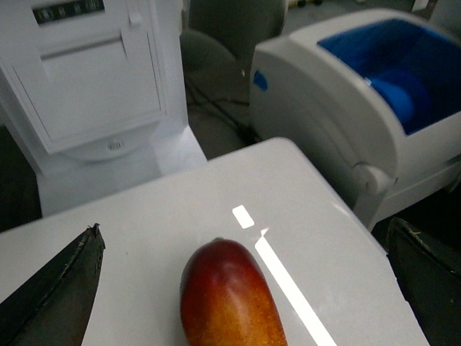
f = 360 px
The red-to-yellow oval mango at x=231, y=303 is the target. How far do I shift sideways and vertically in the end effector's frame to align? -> right by 0.3 centimetres / down by 11.1 centimetres
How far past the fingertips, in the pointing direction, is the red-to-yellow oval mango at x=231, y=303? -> around 5.7 centimetres
